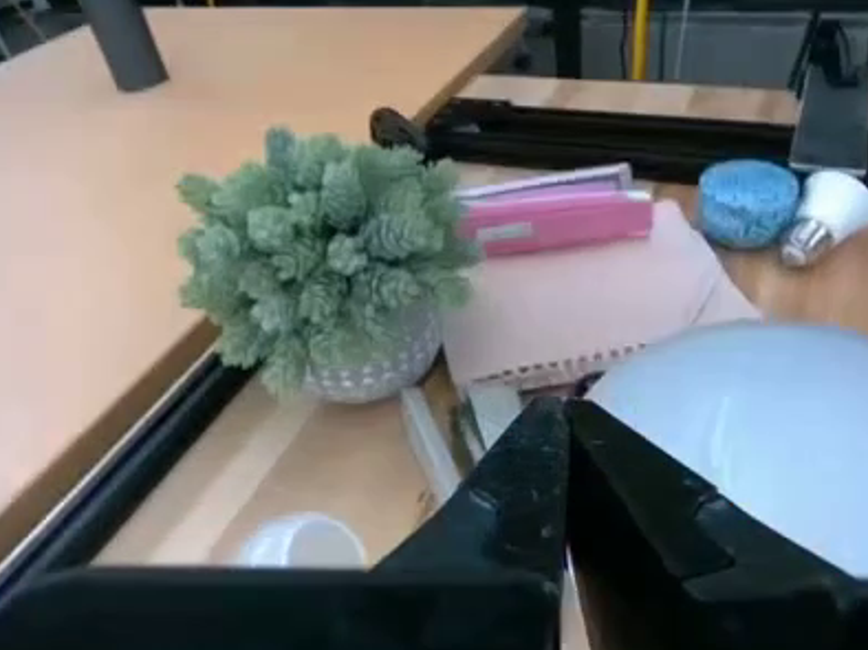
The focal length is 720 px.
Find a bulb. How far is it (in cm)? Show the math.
Location: (838, 210)
Edge pixels: (785, 235), (863, 185)
Span in the image = sqrt((863 - 785)**2 + (235 - 185)**2) = 93 px
True span ~ 5.7 cm
Distance = focal length * true span / span in the image = 720 * 5.7 / 93 = 44.1 cm
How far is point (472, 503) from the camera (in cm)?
7.0
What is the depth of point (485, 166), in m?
0.589
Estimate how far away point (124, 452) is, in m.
0.364
